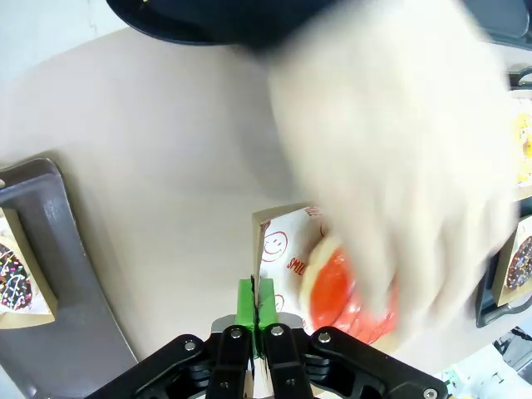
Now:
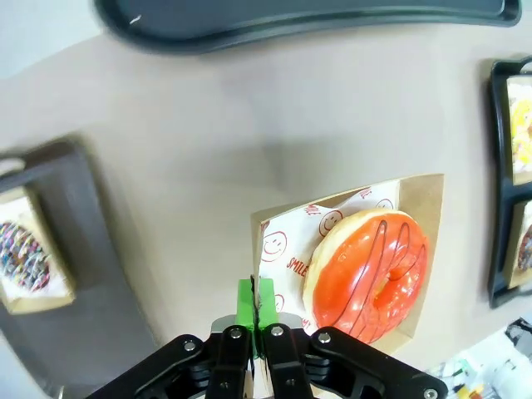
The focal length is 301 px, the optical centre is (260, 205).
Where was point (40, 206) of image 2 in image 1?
[20, 225]
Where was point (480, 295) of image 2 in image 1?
[468, 312]
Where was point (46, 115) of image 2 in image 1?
[23, 132]
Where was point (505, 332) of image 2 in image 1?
[494, 344]
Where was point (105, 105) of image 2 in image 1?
[81, 122]
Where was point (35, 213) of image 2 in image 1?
[15, 232]
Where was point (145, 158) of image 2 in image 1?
[121, 178]
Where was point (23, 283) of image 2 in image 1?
[7, 301]
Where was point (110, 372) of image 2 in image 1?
[94, 385]
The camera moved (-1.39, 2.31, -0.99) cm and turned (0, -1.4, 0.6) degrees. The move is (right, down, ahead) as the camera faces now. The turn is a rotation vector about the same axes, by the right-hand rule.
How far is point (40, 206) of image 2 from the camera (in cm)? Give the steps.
Match in image 1: (20, 225)
Lens distortion: too large to triangulate
Estimated depth ≈ 29.1 cm
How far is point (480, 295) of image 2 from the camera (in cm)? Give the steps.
Match in image 1: (468, 312)
Lens distortion: too large to triangulate
Estimated depth ≈ 39.6 cm
